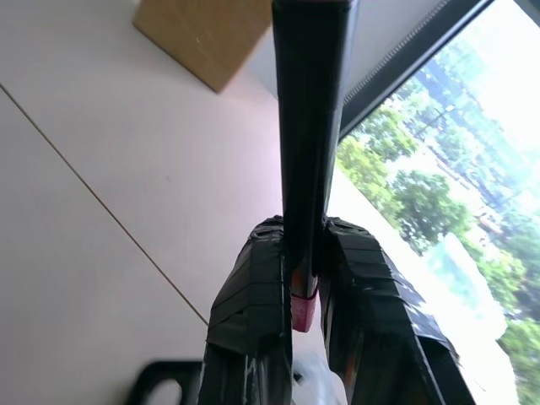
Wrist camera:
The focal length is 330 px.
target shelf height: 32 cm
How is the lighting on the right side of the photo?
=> It is very bright and partly washed out.
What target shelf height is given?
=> The target shelf height is 32 cm.
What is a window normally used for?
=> It lets in daylight and lets people see outside.
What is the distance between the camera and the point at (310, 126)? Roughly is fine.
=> It's about 6 cm away.
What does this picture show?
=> A black gripper reaches over a pale surface with a brown object at the top, beside a bright window with green trees outside.
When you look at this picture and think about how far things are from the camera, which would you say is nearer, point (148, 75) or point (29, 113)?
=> It looks like point (29, 113) is nearer.
